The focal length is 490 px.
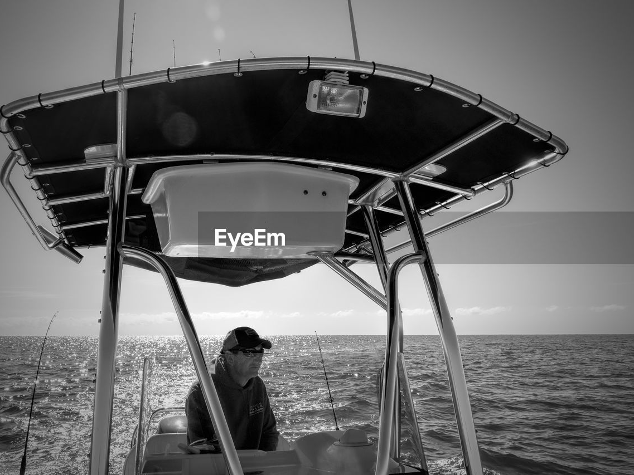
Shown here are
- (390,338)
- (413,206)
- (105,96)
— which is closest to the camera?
(105,96)

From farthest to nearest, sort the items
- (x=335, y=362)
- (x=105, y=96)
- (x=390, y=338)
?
(x=335, y=362)
(x=390, y=338)
(x=105, y=96)

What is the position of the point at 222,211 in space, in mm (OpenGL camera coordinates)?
(-463, 128, -2360)

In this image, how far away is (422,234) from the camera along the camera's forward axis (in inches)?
105

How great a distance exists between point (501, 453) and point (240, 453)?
13704mm

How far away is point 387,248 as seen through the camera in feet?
13.7

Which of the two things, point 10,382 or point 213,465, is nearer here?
point 213,465

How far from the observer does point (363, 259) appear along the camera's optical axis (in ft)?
11.7

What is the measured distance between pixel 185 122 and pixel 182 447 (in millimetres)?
1467

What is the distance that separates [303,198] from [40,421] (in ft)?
54.5

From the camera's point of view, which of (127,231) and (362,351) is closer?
(362,351)

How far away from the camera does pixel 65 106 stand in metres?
1.89

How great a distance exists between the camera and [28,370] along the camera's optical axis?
34030mm

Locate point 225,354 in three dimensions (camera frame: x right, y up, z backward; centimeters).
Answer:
(-51, -66, -272)

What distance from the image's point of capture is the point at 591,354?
1986 inches

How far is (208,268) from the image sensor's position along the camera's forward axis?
3629mm

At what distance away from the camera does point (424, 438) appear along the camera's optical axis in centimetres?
1198

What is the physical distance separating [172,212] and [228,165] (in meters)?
0.36

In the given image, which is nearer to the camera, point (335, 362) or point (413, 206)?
point (413, 206)

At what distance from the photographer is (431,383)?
1992cm

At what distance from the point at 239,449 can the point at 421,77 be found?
69.4 inches

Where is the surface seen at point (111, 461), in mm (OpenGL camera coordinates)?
(-3743, -4076, -8738)

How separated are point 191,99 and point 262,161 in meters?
0.60
